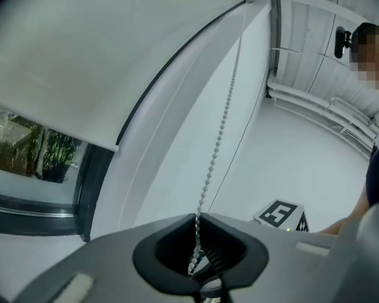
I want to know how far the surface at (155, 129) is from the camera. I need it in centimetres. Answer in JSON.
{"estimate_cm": 28.8}
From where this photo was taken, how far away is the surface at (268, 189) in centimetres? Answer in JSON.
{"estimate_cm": 129.6}
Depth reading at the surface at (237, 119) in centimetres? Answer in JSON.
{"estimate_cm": 59.7}
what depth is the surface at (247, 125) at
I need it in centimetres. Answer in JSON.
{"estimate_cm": 91.9}
